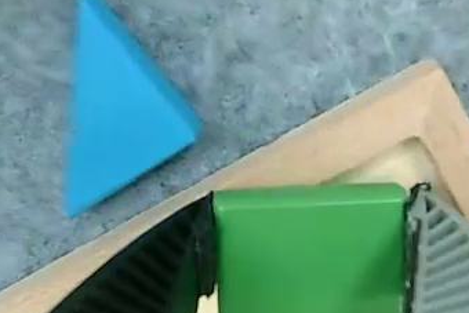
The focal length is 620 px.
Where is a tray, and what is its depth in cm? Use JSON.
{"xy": [468, 139], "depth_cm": 11.8}
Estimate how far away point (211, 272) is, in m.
0.119
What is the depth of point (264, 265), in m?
0.119
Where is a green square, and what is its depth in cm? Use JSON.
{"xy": [305, 276], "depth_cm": 12.0}
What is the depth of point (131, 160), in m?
0.122
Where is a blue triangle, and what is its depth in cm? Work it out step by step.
Location: (116, 104)
Endpoints: (70, 102), (195, 111)
Size in pixels = sqrt((195 - 70)^2 + (111 - 102)^2) = 125 px
Real size: about 2.4 cm
Depth = focal length * real size / size in pixels = 620 * 2.4 / 125 = 11.9 cm
